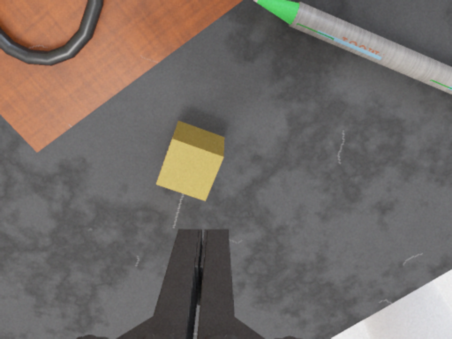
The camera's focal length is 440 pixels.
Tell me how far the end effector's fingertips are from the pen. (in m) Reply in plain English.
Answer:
The Euclidean distance from the gripper fingertips to the pen is 0.105 metres.
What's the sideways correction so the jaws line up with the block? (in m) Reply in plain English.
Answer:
Lining my fingers up with the block takes a sideways move of 0.009 metres left.
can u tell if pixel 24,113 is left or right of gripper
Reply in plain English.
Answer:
To bring the tool in line with pixel 24,113, nudge it left.
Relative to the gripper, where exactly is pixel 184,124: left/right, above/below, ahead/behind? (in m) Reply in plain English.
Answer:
Your fingertips get to pixel 184,124 if you move the hand 0.013 metres left, 0.009 metres up and 0.077 metres forward.
